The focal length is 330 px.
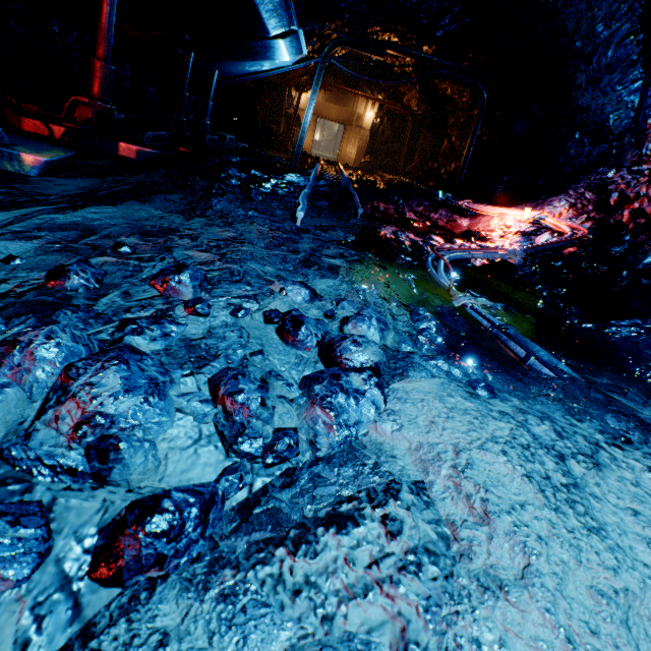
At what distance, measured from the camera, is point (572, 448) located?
4.02 feet

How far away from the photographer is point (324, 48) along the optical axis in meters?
8.95

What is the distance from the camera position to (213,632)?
22.8 inches

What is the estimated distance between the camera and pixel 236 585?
649 millimetres

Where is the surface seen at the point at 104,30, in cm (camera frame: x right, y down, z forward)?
(-277, -370, 408)

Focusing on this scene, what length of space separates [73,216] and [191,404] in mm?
1749

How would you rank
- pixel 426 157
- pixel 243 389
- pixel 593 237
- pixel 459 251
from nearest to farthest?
pixel 243 389 → pixel 459 251 → pixel 593 237 → pixel 426 157

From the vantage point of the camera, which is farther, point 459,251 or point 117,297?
point 459,251

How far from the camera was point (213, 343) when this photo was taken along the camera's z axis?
4.39 ft

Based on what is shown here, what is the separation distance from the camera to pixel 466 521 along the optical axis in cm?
88

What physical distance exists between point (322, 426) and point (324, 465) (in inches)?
5.5

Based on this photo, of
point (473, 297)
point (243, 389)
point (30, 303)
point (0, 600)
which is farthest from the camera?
point (473, 297)

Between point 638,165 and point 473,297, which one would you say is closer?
point 473,297

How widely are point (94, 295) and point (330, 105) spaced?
22.8 metres

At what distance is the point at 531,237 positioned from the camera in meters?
4.69

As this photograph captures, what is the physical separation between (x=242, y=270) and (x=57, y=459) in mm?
1405

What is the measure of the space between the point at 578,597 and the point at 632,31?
26.7 feet

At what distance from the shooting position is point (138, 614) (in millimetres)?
583

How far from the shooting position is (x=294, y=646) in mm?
583

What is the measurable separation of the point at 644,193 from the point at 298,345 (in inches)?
254

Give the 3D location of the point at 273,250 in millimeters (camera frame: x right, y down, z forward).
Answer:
(-408, -582, 2535)

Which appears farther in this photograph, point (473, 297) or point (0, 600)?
point (473, 297)

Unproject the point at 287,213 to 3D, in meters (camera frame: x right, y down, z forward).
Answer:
(-0.46, -1.34, 3.88)
